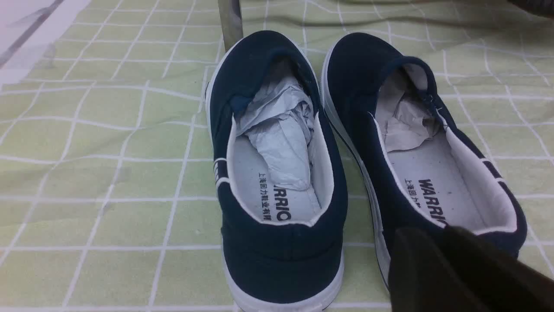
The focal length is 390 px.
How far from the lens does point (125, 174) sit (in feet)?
0.993

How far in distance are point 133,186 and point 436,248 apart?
0.245 m

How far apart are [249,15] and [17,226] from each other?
346 millimetres

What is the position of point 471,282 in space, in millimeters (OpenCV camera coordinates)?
(48, 30, 99)

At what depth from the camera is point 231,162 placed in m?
0.213

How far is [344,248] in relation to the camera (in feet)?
0.849

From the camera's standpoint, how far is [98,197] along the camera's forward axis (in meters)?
0.286

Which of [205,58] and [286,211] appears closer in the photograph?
[286,211]

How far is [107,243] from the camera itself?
259 mm

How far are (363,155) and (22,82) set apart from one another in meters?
0.340

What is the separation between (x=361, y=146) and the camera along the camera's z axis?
25.9 centimetres

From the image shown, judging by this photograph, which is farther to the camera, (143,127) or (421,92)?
(143,127)

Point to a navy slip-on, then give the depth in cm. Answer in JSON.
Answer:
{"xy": [424, 142], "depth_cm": 29.5}

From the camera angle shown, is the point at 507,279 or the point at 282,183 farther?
the point at 282,183

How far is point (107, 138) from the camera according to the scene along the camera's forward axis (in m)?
0.330

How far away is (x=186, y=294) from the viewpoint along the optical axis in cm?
23.5

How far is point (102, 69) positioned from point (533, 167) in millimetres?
403

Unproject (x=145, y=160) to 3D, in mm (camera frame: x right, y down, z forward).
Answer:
(-108, 0, 313)
